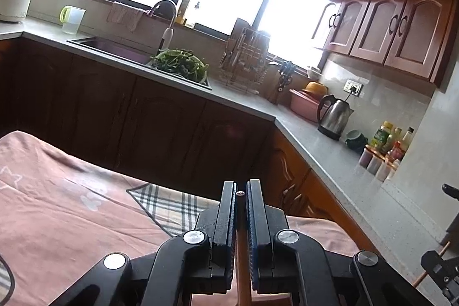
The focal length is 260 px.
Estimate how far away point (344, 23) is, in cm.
143.6
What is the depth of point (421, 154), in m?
0.785
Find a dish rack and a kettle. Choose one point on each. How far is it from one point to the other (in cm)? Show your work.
Dish rack: pixel (245, 65), depth ≈ 158.8 cm
Kettle: pixel (335, 116), depth ≈ 141.7 cm
Offset in the image plane ≈ 60.9 cm
Depth offset = 158.8 − 141.7 = 17.1 cm
Straight-line distance = √(offset in the image plane² + depth offset²) = √(60.9² + 17.1²) = 63.3 cm
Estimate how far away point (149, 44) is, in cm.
157.3
